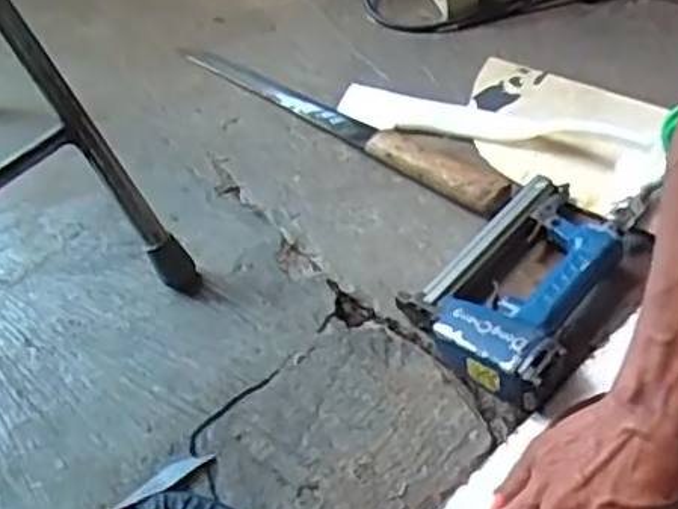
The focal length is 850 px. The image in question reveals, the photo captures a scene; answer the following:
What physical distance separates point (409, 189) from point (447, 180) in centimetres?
4.4

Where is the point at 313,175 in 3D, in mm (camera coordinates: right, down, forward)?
(-24, -75, 811)

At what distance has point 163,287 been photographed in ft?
2.423

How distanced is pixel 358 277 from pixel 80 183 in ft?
0.993

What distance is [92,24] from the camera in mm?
1017

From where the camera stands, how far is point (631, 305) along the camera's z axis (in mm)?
679

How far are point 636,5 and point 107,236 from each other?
0.619 meters

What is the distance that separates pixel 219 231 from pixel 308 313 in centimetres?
12.8

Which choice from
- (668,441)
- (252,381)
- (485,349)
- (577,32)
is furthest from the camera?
(577,32)

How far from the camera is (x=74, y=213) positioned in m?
0.806

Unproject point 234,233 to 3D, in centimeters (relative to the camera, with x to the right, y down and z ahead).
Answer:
(-9.4, -1.9, 77.4)

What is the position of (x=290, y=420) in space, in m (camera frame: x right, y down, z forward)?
(-0.036, 0.125, 0.648)

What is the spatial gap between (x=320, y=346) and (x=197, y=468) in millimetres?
134

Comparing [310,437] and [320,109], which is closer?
[310,437]

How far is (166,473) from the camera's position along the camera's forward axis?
628 millimetres

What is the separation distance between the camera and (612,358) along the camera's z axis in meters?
0.630

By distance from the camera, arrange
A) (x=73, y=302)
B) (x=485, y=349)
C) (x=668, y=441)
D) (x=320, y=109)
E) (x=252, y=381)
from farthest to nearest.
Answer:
1. (x=320, y=109)
2. (x=73, y=302)
3. (x=252, y=381)
4. (x=485, y=349)
5. (x=668, y=441)

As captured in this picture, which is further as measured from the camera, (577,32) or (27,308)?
(577,32)

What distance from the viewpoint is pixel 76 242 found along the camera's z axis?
784 mm

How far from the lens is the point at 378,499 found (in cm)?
60.4

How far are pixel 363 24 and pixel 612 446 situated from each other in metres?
0.622

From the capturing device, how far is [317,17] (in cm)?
98.0

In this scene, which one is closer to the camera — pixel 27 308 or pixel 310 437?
pixel 310 437
